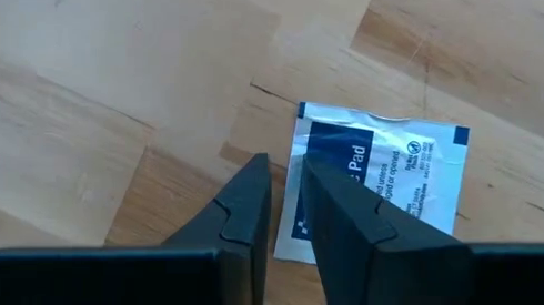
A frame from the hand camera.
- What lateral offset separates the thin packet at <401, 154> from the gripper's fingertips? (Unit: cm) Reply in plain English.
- The lateral move that lines the hand up with the thin packet at <401, 154> is 2.5 cm right.
